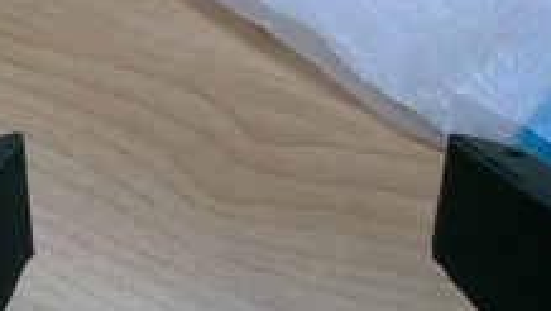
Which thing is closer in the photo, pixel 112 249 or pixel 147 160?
pixel 112 249

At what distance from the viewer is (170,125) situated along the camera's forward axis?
17.1 cm

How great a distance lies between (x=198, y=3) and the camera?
0.21 metres

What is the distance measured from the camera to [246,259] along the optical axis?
5.65 inches

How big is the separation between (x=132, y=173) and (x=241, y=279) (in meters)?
0.04

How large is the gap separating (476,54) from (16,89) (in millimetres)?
157

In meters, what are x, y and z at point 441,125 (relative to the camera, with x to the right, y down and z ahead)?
(0.049, -0.009, 0.176)

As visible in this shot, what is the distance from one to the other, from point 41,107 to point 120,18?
52mm

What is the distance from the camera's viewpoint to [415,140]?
6.93 inches

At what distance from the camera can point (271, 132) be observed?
173mm

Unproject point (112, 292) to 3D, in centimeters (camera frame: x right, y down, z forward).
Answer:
(-4.1, 3.4, 13.3)

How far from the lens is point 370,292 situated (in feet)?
0.47

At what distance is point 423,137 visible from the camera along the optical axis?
7.07 inches

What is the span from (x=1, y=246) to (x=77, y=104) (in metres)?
0.10

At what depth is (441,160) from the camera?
0.561ft

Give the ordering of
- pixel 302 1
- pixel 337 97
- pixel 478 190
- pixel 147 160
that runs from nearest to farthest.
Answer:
1. pixel 478 190
2. pixel 147 160
3. pixel 337 97
4. pixel 302 1

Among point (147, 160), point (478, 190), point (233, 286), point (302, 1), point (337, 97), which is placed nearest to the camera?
point (478, 190)

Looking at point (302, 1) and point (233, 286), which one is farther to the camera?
point (302, 1)

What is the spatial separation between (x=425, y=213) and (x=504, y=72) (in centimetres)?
6.5

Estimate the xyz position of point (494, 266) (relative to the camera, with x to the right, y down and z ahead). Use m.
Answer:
(0.032, 0.016, 0.089)

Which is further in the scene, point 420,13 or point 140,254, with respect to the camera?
point 420,13

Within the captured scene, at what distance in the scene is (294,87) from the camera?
0.19m
